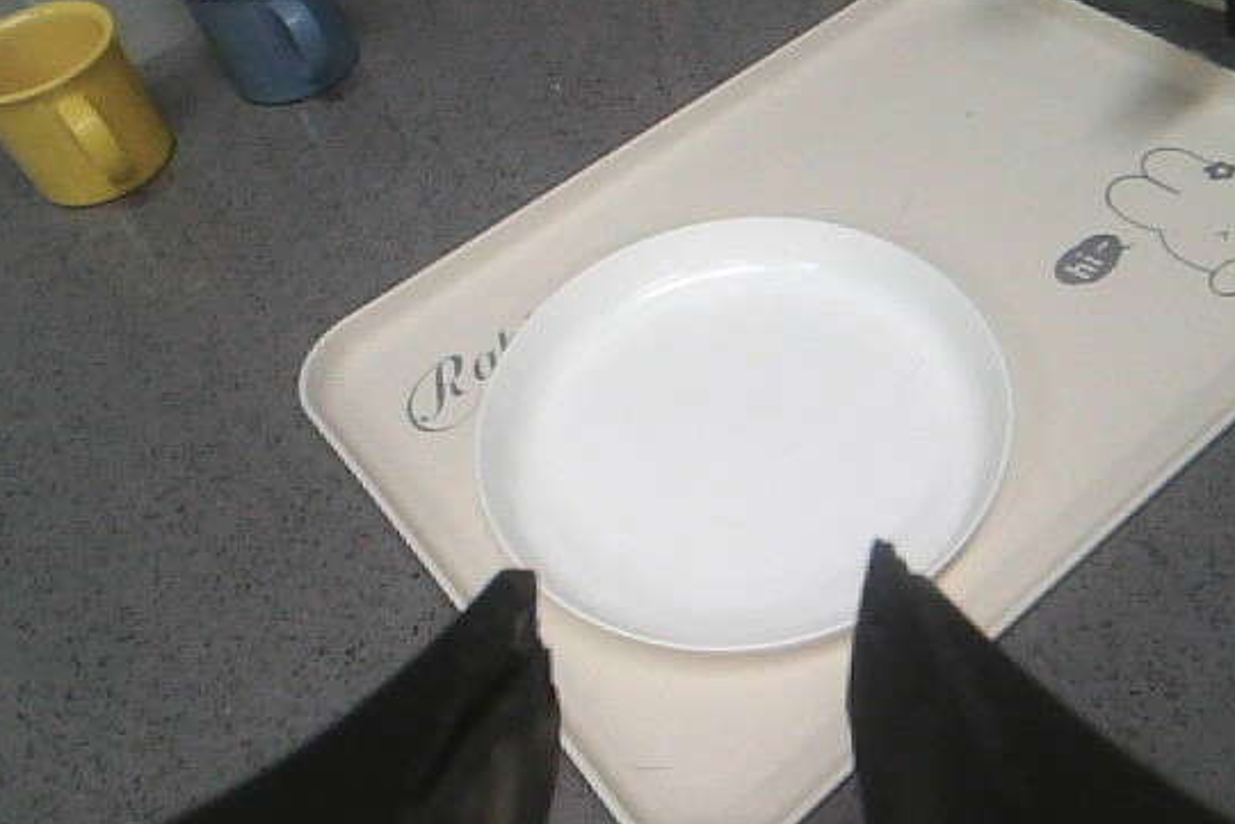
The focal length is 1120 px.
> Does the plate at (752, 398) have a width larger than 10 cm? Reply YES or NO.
YES
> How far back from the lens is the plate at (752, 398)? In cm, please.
40.6 cm
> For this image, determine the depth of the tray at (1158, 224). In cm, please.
43.4 cm
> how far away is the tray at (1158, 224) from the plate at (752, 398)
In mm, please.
174 mm
